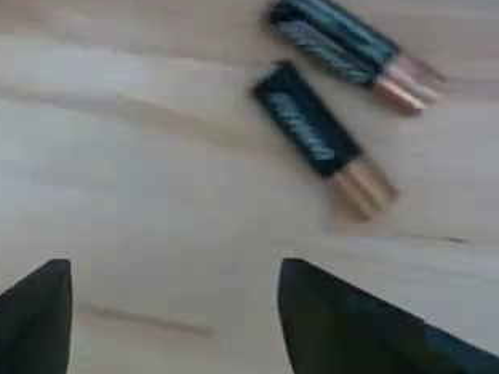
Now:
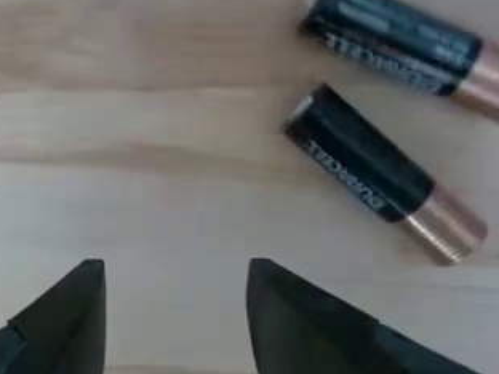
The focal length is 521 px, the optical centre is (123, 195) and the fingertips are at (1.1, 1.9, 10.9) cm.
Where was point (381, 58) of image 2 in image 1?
[325, 50]
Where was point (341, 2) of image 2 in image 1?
[301, 1]
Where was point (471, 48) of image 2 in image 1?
[391, 50]
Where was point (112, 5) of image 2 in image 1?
out of view
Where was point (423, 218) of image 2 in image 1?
[348, 179]
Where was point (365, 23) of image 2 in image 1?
[317, 19]
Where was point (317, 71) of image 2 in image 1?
[275, 54]
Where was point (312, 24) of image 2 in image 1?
[277, 15]
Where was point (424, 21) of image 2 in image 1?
[360, 25]
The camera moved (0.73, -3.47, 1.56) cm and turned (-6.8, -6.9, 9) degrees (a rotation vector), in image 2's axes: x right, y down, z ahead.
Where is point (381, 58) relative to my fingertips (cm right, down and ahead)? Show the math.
In image 1: (325, 50)
Lens distortion: small
With the camera's turn undone = (325, 50) rotated by (6.8, 6.9, -9) degrees = (379, -68)
Disparity in y = -68 - 58 = -126 px
Pixels from centre = -68 - 195 = -263 px
Depth = (focal length * move down - pixels from centre * move ahead) / disparity = (521 * (-3.47) - (-263) * 1.56) / (-126) = (-1807.87 - (-410.28)) / (-126) = -1397.59 / (-126) = 11.1 cm
Right of the camera = (x - centre x) * depth / focal length = (381 - 123) * 11.1 / 521 = 5.5 cm
Down from the camera = (y - centre y) * depth / focal length = (58 - 195) * 11.1 / 521 = -2.9 cm
Offset = (right, down, depth) - fingertips = (5.5, -2.9, 11.1) - (1.1, 1.9, 10.9) = (4.4, -4.8, 0.2) cm
Would the fingertips close on that exact spot? no
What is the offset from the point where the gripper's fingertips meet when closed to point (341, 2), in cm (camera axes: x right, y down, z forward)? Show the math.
In image 1: (301, 1)
Lens distortion: small
With the camera's turn undone = (301, 1) rotated by (6.8, 6.9, -9) degrees = (345, -119)
Disparity in y = -119 - 2 = -121 px
Pixels from centre = -119 - 195 = -314 px
Depth = (focal length * move down - pixels from centre * move ahead) / disparity = (521 * (-3.47) - (-314) * 1.56) / (-121) = (-1807.87 - (-489.84)) / (-121) = -1318.03 / (-121) = 10.9 cm
Right of the camera = (x - centre x) * depth / focal length = (341 - 123) * 10.9 / 521 = 4.6 cm
Down from the camera = (y - centre y) * depth / focal length = (2 - 195) * 10.9 / 521 = -4.0 cm
Offset = (right, down, depth) - fingertips = (4.6, -4.0, 10.9) - (1.1, 1.9, 10.9) = (3.5, -5.9, 0.0) cm
Would the fingertips close on that exact spot? no
